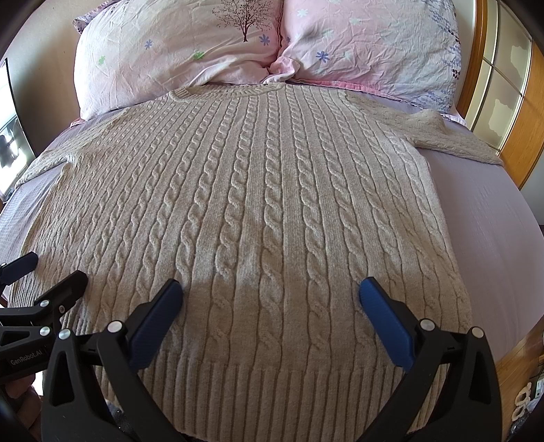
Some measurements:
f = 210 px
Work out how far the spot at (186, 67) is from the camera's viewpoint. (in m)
0.298 metres
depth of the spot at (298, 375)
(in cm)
8.2 centimetres
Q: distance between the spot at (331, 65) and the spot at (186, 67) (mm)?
273 millimetres
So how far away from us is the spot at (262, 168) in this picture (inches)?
6.8 inches
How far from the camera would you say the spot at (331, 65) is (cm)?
31.3 centimetres
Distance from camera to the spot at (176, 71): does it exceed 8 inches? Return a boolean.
True
